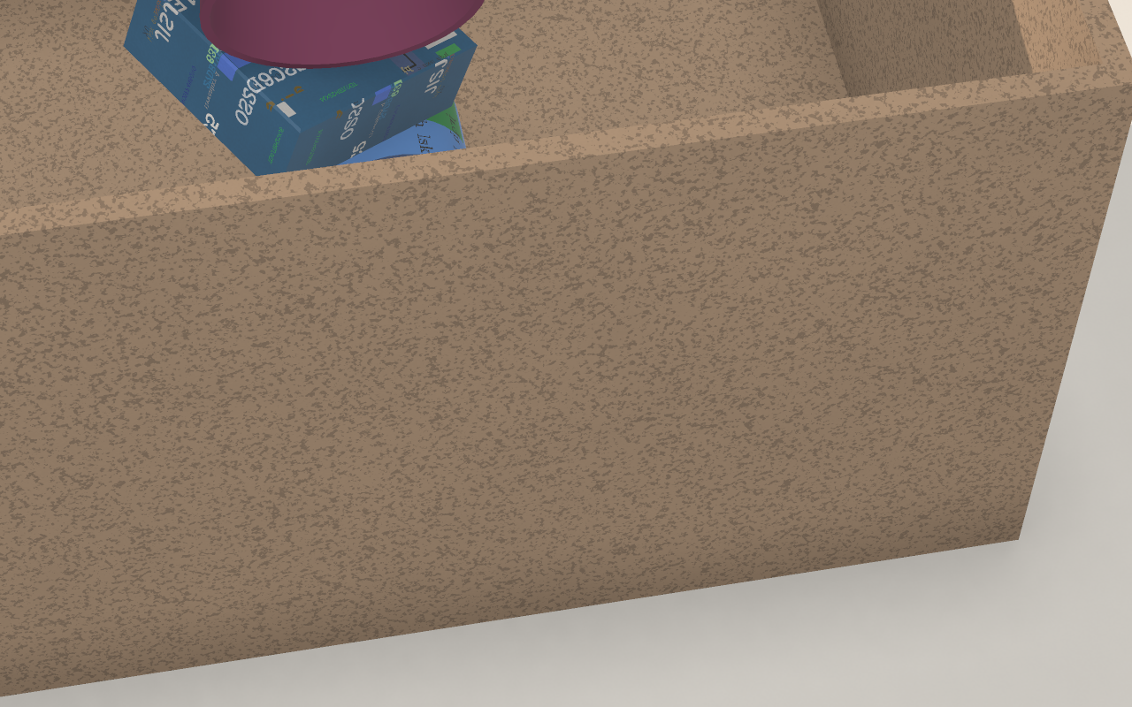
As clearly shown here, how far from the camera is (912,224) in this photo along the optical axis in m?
0.794

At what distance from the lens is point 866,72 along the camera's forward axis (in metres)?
1.018

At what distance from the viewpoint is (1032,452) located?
90.0cm

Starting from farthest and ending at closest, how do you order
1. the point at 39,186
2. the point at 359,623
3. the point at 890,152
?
the point at 39,186 → the point at 359,623 → the point at 890,152

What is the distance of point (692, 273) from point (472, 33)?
0.294 metres

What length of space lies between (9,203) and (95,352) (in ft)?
0.837

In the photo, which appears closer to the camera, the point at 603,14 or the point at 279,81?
the point at 279,81

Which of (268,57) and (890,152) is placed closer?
(890,152)

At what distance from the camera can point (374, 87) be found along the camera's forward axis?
926 mm

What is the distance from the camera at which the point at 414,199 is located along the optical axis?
2.444ft

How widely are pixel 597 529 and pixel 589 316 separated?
0.108 meters

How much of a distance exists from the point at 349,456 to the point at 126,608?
93 millimetres

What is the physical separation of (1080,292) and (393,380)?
0.198m

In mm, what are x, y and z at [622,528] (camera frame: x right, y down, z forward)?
(17, 53, 889)

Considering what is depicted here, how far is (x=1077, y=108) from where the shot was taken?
30.21 inches

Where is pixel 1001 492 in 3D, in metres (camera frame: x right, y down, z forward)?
(0.136, 0.044, 0.915)

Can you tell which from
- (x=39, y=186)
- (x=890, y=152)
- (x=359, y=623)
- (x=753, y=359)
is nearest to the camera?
(x=890, y=152)

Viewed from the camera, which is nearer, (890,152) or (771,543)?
(890,152)

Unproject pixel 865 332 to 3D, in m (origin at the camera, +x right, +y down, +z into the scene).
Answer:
(0.085, -0.006, 0.831)

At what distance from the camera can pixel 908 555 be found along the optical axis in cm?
93.5

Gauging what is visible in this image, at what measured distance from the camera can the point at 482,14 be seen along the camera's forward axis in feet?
3.504

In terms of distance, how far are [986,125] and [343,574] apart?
0.246 metres

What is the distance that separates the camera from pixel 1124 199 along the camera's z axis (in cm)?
102.7
